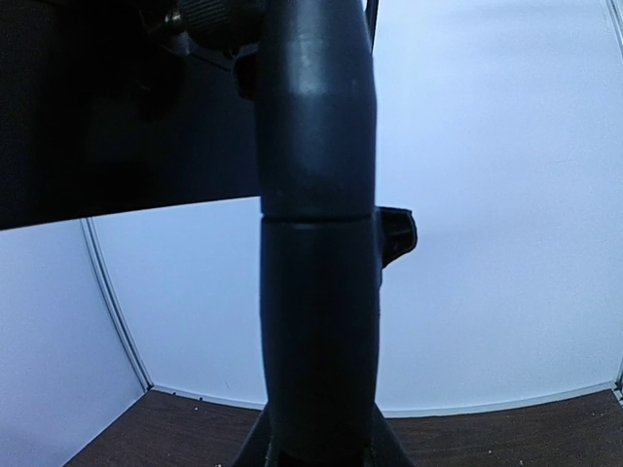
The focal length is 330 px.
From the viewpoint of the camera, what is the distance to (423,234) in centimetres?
50.7

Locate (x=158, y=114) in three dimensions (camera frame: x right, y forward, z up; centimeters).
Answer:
(-4.3, 7.8, 3.2)

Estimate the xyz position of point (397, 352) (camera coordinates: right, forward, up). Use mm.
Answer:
(146, 557, -218)

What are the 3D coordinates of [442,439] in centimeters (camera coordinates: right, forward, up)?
(21.8, 46.7, -36.0)

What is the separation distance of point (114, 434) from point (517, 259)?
3.019ft

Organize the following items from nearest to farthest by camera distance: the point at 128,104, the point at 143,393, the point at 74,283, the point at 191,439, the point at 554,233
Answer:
1. the point at 128,104
2. the point at 554,233
3. the point at 191,439
4. the point at 74,283
5. the point at 143,393

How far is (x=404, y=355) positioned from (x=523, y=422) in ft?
0.865

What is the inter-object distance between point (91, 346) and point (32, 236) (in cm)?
31.6

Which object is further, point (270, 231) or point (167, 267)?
point (167, 267)

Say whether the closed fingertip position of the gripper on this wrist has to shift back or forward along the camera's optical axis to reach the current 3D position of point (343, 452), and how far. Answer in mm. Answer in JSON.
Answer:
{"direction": "back", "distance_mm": 40}

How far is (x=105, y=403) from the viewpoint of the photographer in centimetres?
67.1

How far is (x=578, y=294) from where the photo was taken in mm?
436

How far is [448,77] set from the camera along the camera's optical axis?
443mm

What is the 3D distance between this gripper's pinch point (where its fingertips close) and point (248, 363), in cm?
63.7

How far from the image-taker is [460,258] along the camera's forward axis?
1.624 feet

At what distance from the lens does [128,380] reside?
76.9 cm

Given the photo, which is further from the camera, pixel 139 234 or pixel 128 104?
pixel 139 234

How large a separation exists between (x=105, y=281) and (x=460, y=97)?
91.0 centimetres

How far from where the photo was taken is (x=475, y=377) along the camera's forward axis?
517 mm

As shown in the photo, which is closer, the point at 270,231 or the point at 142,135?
the point at 270,231

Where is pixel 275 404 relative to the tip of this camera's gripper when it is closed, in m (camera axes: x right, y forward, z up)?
(-0.009, -0.040, 0.024)

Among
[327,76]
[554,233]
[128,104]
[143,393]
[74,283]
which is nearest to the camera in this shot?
[327,76]

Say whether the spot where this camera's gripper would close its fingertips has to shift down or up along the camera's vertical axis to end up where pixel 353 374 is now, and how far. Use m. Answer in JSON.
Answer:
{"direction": "up", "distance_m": 0.032}

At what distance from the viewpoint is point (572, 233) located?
0.426 meters

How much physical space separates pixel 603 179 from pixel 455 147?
0.268m

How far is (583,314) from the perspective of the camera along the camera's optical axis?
43.6 cm

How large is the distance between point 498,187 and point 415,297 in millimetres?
226
